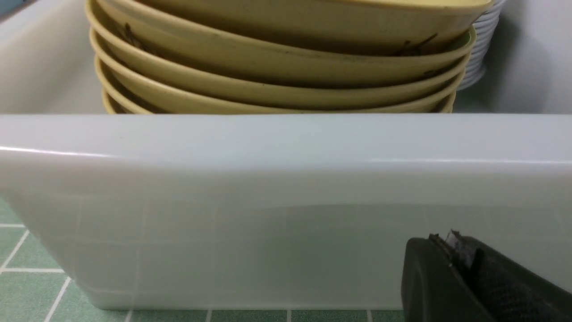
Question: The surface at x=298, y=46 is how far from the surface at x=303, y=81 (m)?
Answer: That's roughly 0.015 m.

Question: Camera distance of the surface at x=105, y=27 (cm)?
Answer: Approximately 17.0 cm.

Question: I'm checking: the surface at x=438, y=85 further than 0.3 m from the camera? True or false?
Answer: False.

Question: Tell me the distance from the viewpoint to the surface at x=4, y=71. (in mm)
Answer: Somewhere near 200 mm.

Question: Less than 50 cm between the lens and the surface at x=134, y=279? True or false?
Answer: True.

